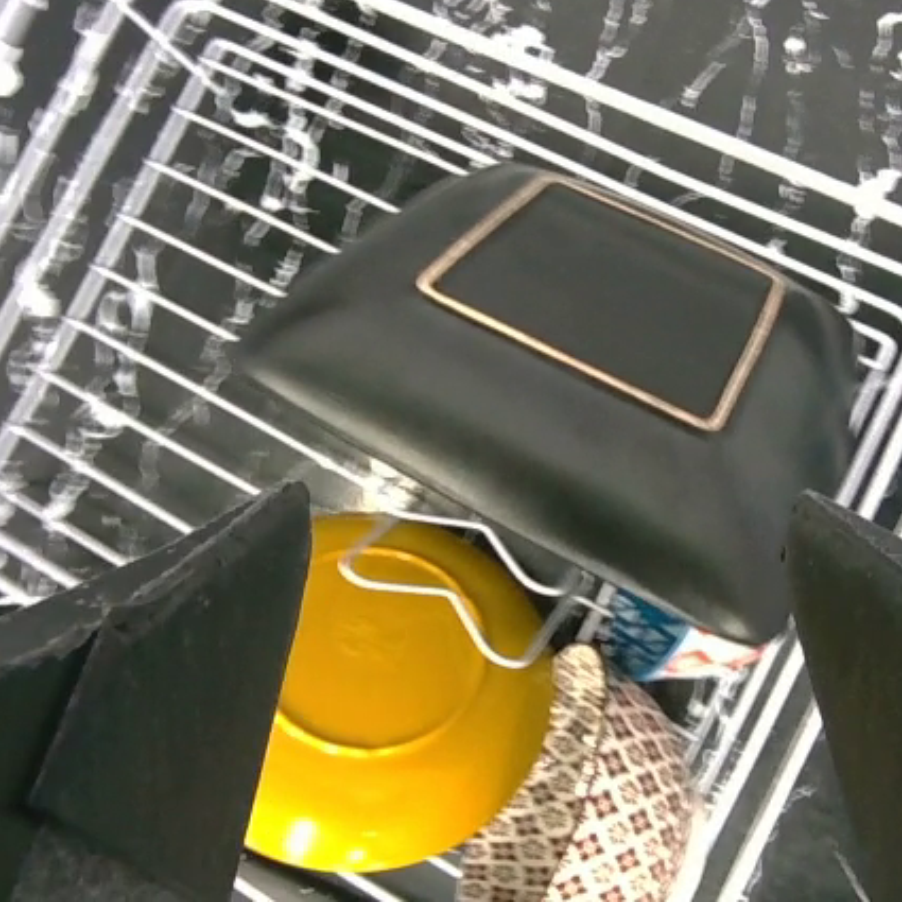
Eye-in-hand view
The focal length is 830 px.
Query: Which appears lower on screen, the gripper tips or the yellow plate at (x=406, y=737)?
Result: the yellow plate at (x=406, y=737)
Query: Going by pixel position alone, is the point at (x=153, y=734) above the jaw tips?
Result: no
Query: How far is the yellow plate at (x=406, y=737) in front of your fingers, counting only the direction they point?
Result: about 1.5 centimeters
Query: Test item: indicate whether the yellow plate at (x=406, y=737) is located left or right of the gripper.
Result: left
